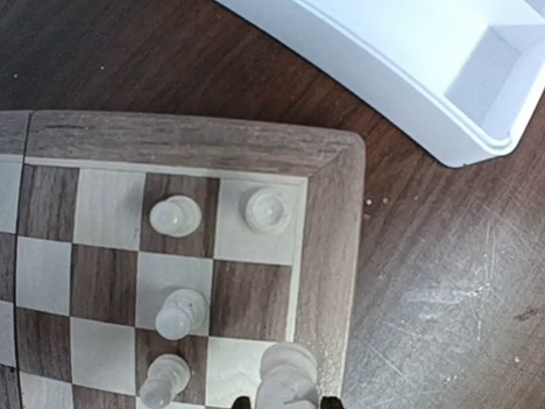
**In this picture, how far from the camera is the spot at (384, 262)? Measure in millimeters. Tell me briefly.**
The spot at (384, 262) sits 172 millimeters from the camera.

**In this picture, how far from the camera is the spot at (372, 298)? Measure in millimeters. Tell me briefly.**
The spot at (372, 298) sits 171 millimeters from the camera.

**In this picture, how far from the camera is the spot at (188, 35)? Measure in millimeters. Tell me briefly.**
The spot at (188, 35) sits 177 millimeters from the camera.

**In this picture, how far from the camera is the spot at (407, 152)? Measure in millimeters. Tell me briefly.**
The spot at (407, 152) sits 175 millimeters from the camera.

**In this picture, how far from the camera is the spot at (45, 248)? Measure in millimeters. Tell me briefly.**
The spot at (45, 248) sits 145 millimeters from the camera.

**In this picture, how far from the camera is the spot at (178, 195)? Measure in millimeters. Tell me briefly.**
The spot at (178, 195) sits 147 millimeters from the camera.

